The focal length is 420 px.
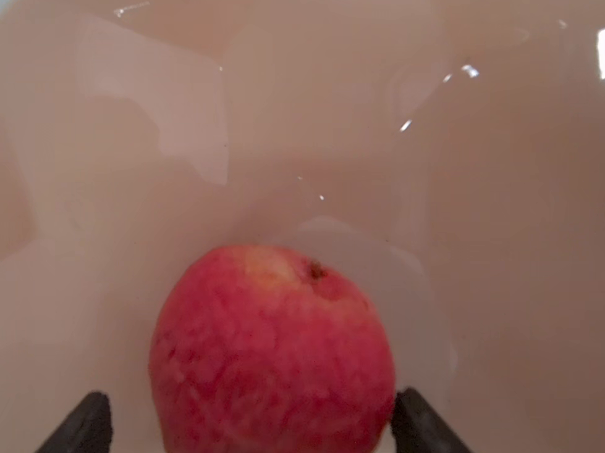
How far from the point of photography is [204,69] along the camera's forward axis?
10.1 centimetres

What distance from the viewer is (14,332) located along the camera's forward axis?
0.336ft

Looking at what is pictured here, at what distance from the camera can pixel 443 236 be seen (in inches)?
5.08

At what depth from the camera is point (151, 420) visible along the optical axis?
4.86 inches

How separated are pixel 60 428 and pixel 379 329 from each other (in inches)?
2.68

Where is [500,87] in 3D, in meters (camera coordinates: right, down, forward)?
(0.050, -0.034, 0.111)

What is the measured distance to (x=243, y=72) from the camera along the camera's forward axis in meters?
0.10

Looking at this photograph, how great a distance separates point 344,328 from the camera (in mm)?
91

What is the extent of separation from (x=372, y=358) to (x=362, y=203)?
46 mm

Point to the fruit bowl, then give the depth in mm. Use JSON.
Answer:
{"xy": [302, 64], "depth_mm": 106}

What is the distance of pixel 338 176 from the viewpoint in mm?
122

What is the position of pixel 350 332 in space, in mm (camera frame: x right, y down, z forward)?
(9, 20, 91)

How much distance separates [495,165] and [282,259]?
64 mm

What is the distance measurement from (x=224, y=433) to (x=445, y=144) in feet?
0.29

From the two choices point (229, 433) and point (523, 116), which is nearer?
point (229, 433)

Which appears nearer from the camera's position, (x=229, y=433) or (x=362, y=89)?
(x=229, y=433)

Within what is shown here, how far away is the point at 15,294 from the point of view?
4.02 inches

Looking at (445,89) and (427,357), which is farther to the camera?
(427,357)
